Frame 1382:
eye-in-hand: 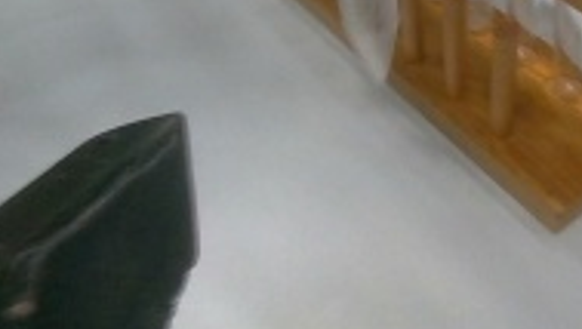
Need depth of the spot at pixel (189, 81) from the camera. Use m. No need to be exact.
0.34

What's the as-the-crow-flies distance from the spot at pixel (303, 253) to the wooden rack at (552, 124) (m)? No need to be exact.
0.12

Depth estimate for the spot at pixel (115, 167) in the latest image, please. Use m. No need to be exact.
0.08

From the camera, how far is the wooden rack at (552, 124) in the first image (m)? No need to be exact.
0.27

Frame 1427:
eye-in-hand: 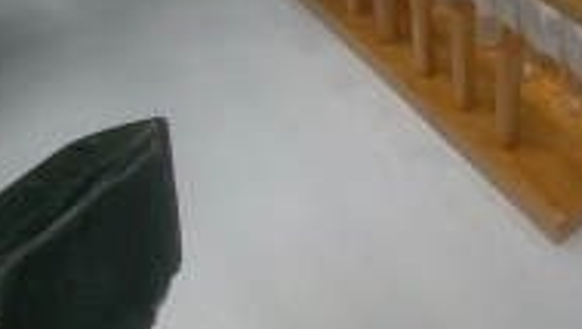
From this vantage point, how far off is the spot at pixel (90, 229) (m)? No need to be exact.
0.07

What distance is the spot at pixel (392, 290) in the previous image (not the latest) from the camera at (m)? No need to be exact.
0.25

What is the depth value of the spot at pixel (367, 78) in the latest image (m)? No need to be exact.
0.34

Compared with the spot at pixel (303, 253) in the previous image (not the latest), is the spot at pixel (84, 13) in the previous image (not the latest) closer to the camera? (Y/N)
N.

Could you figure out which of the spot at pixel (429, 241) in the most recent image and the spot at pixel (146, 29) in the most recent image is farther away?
spot at pixel (146, 29) in the most recent image

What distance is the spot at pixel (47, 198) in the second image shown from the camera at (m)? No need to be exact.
0.07

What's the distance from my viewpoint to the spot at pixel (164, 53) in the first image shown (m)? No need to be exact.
0.36

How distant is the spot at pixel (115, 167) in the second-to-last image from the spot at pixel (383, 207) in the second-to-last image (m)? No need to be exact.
0.21

